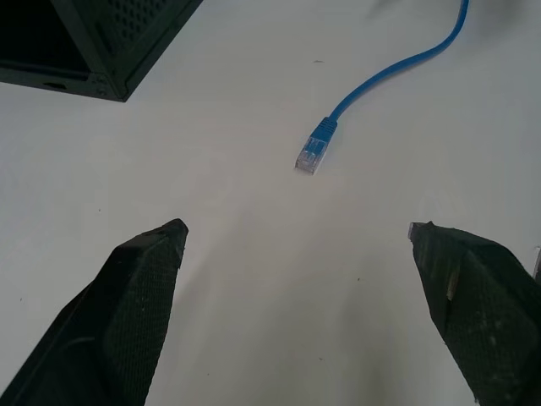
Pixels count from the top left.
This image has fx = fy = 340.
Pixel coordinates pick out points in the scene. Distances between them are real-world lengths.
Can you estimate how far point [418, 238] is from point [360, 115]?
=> 13 centimeters
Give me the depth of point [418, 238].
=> 10 centimeters
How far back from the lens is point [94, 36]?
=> 20 centimeters
